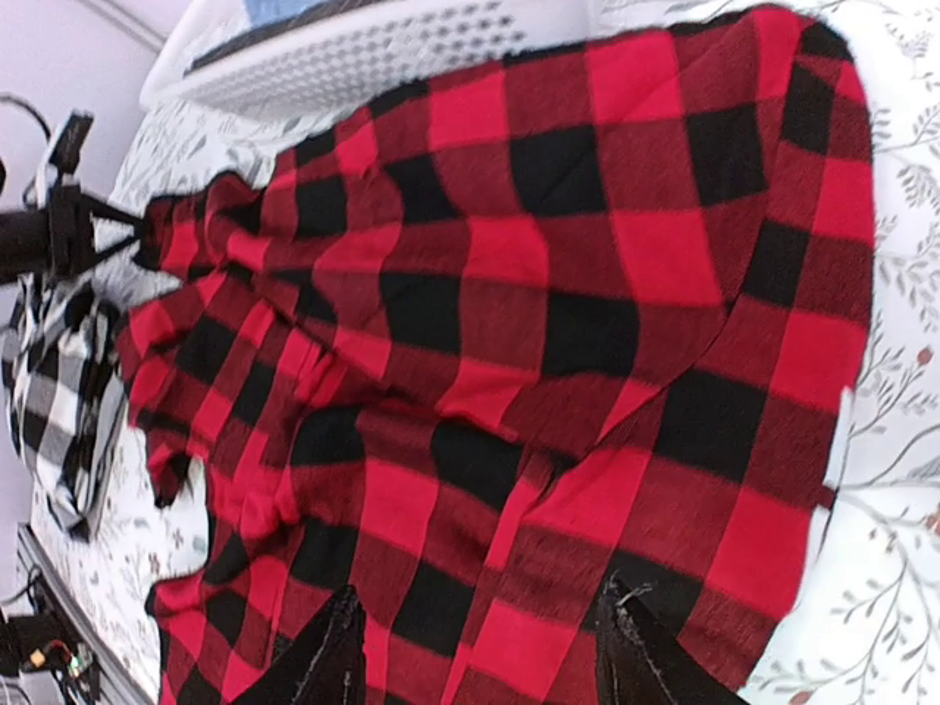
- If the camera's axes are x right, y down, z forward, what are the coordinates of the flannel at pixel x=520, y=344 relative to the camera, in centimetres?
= (2.0, -0.2, 21.3)
